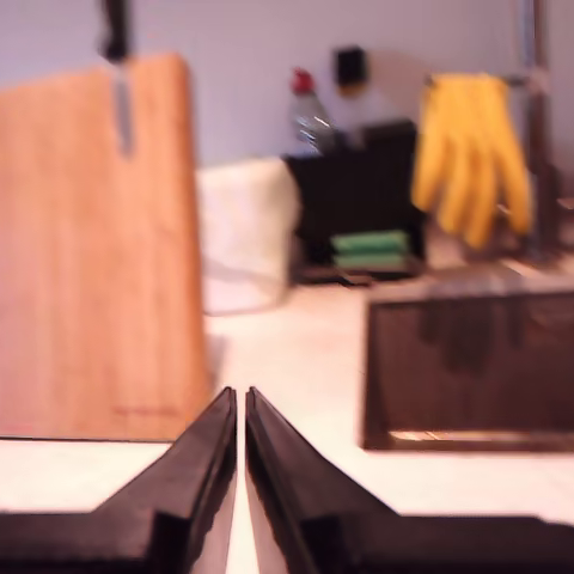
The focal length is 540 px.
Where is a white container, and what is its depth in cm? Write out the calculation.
Position in the image: (249, 197)
Opposite edges: (246, 162), (255, 310)
Size in the image = √((255 − 246)² + (310 − 162)²) = 148 px
Physical size ≈ 17.7 cm
Depth = focal length × physical size ÷ size in the image = 540 × 17.7 ÷ 148 = 64.6 cm
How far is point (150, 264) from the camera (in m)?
0.391
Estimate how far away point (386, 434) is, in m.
0.368
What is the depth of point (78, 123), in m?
0.411
